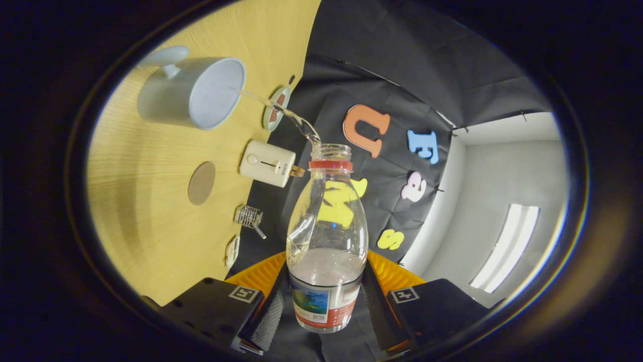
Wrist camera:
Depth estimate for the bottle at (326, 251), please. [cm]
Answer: Approximately 9.7 centimeters
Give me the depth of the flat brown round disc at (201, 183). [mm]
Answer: Approximately 256 millimeters
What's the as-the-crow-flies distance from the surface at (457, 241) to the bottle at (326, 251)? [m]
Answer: Approximately 2.624 meters
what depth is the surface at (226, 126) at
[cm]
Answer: Approximately 27.5 centimeters
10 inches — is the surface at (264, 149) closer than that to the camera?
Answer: No
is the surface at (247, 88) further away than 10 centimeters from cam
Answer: Yes
